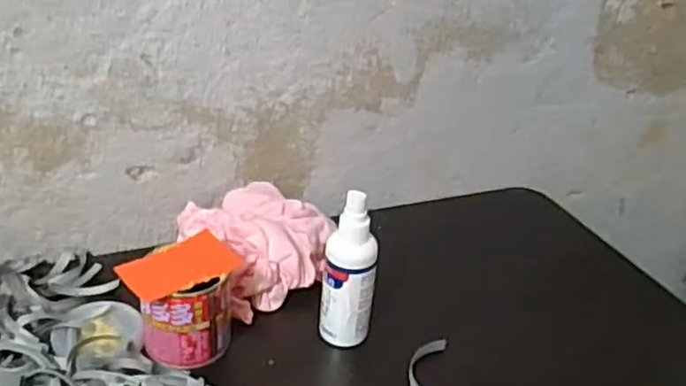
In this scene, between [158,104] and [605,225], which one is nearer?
[158,104]

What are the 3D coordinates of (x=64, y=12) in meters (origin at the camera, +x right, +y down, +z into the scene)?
(-0.210, -0.136, 0.521)

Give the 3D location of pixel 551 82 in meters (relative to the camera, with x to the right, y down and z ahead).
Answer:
(0.227, -0.120, 0.751)

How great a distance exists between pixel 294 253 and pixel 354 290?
81mm

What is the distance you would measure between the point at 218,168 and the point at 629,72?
0.49 m

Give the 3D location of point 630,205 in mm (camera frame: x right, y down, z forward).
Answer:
(383, 17, 918)

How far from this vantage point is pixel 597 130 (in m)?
0.83

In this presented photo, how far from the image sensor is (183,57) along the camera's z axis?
1.891ft

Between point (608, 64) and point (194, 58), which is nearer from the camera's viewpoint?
point (194, 58)

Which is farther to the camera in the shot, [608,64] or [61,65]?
[608,64]

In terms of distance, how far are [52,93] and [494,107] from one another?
43.7 centimetres

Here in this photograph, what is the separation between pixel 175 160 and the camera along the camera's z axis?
2.026ft

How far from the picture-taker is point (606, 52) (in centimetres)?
76.5

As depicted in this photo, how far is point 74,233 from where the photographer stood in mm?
612

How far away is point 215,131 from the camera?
0.62 m

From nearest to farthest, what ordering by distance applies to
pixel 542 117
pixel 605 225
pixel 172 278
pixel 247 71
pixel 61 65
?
pixel 172 278 < pixel 61 65 < pixel 247 71 < pixel 542 117 < pixel 605 225

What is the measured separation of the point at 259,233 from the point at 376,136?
0.18 m

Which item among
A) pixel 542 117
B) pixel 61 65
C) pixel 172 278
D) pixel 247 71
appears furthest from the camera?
pixel 542 117

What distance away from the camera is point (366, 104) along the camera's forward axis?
2.201ft

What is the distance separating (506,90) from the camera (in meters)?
0.73

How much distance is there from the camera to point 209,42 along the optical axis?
22.78 inches

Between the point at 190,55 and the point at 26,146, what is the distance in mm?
151

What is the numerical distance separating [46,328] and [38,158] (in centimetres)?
14.1
